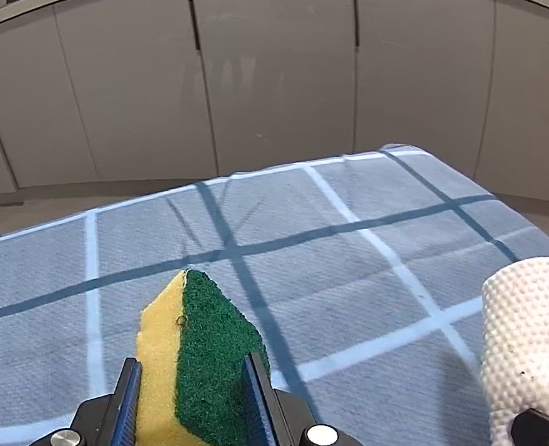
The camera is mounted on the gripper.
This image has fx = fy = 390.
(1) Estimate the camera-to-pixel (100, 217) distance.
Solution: 31.4 cm
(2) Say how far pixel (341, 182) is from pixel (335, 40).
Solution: 76.5 cm
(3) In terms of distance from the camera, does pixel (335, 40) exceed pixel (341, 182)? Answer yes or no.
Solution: Yes
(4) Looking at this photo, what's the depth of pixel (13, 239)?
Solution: 29.3 cm
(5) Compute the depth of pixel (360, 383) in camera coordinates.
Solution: 19.4 cm
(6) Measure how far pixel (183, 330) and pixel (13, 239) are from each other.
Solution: 27.5 cm
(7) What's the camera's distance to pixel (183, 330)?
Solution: 11.4 cm
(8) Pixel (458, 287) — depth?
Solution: 25.0 cm
